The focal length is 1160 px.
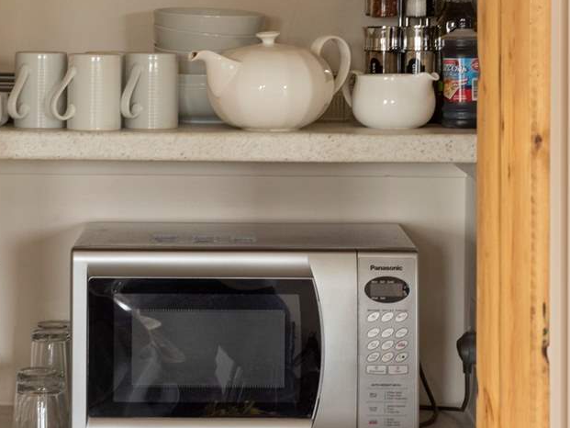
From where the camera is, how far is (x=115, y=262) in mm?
1714

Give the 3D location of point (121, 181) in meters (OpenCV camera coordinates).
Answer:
(-0.28, -0.06, 2.00)

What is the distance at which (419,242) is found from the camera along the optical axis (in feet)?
6.73

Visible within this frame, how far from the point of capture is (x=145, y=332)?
1732 millimetres

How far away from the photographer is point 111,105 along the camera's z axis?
1.71m

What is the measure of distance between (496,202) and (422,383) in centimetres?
88

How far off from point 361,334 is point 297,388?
0.12 metres

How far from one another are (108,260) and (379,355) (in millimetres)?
428

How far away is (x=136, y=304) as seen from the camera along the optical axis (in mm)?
1722

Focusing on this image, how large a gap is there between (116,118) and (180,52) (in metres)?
0.18

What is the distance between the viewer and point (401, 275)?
1743 millimetres

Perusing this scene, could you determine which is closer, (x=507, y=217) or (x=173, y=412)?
(x=507, y=217)

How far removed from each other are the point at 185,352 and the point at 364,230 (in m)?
0.39

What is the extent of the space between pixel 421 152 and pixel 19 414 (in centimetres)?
74

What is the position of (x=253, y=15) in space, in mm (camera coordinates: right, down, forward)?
(-50, -319, 1862)

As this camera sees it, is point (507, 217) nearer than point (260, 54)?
Yes

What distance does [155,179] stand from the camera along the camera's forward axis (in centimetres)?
200

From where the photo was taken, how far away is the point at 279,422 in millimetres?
1747

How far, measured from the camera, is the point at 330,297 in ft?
5.69

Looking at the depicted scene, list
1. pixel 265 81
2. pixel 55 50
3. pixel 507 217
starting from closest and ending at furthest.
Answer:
1. pixel 507 217
2. pixel 265 81
3. pixel 55 50

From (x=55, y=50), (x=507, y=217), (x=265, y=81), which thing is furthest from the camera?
(x=55, y=50)

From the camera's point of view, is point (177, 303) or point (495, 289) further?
point (177, 303)

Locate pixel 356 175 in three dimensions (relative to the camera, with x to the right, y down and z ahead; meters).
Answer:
(0.12, -0.07, 2.03)
